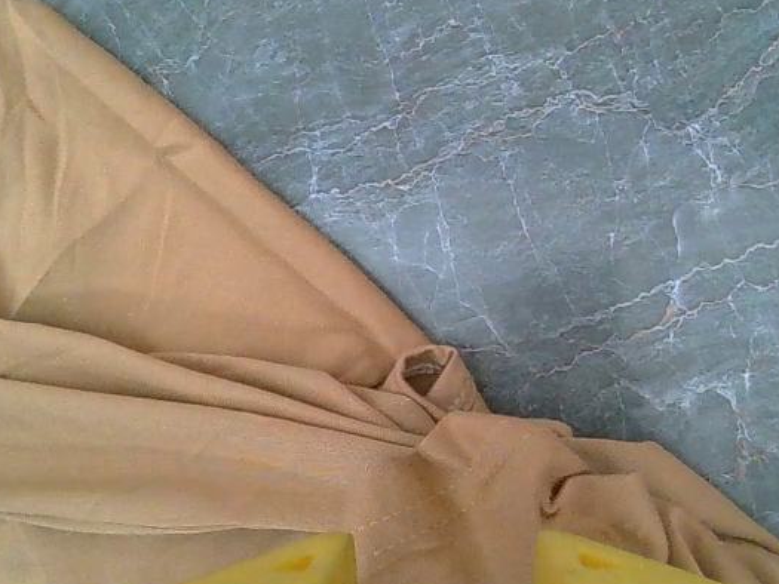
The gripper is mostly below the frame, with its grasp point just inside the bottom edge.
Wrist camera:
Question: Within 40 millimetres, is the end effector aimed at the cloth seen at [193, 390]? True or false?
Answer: false

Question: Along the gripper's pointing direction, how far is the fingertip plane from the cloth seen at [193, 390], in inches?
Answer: about 3.4 inches

